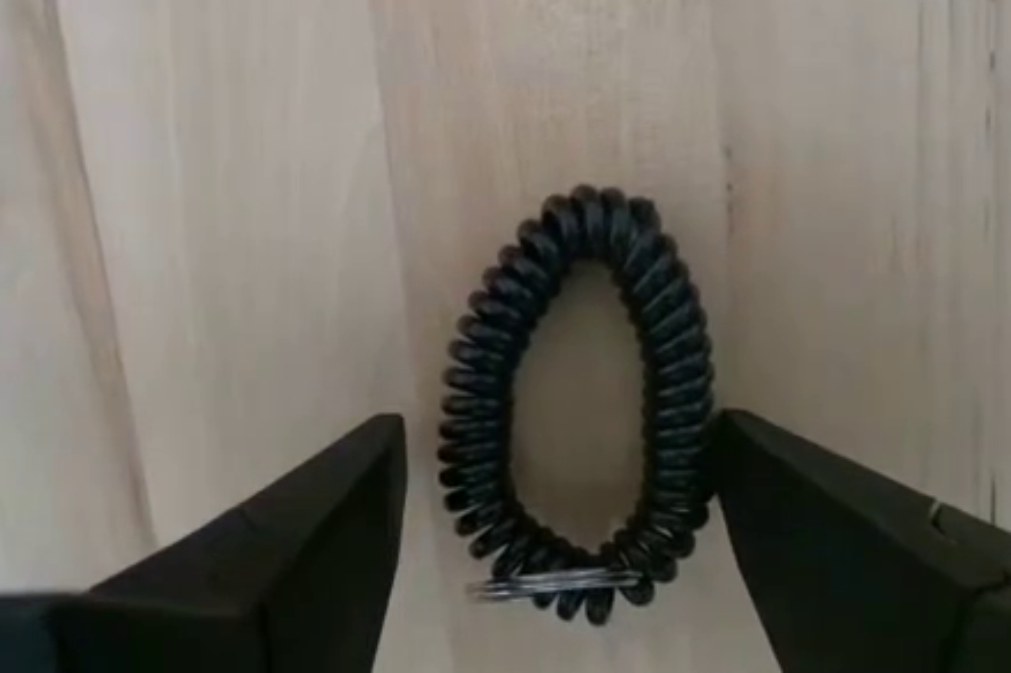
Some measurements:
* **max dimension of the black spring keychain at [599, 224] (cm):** 5.9
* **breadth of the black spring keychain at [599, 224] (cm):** 3.5
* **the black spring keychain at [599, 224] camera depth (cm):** 9.8
